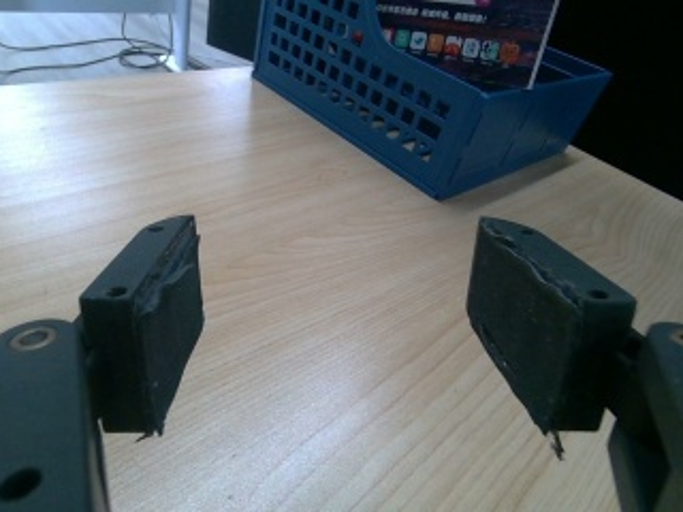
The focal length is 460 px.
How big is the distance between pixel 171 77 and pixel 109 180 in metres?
0.19

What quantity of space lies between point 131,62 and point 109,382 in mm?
2202

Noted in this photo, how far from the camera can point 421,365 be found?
243 mm

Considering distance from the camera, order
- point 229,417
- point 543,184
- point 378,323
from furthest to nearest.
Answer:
1. point 543,184
2. point 378,323
3. point 229,417

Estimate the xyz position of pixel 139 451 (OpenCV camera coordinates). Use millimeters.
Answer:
(-78, 75, 172)

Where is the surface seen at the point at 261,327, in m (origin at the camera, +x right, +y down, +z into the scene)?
(-0.041, 0.037, 0.234)

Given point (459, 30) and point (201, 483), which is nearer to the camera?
point (201, 483)

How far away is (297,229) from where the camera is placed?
30.4cm

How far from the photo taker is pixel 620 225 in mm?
428

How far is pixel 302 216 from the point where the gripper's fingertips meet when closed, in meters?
0.21

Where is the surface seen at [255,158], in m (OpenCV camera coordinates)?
(-0.068, -0.076, 0.359)

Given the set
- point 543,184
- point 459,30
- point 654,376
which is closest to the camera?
point 654,376

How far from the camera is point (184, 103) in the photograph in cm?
40.3

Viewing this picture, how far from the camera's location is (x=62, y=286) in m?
0.22

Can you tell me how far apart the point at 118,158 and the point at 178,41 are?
1910 millimetres

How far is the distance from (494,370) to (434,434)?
0.06 m

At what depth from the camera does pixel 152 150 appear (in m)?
0.33

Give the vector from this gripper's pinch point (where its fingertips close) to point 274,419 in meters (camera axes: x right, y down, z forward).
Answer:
(-0.026, 0.075, 0.090)

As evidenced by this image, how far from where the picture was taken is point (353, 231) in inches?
12.54

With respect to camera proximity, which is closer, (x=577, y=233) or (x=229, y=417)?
(x=229, y=417)

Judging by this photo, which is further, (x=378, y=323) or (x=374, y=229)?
(x=374, y=229)

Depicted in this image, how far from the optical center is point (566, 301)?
0.08 meters

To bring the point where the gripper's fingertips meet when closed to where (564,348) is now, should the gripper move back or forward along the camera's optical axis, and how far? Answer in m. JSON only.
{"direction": "back", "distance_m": 0.029}

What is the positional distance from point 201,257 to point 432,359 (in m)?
0.14

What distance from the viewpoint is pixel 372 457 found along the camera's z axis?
0.20 meters

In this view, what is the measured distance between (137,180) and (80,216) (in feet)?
0.17

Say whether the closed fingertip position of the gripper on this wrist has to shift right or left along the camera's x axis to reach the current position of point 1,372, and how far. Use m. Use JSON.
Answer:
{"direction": "left", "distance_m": 0.041}
